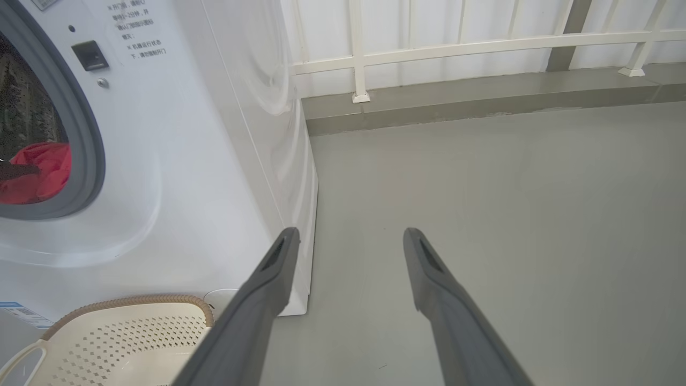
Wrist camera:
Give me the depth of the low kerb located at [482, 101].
102 centimetres

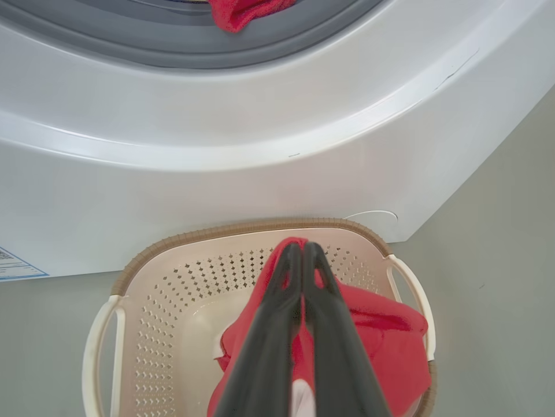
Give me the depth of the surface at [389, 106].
23 centimetres

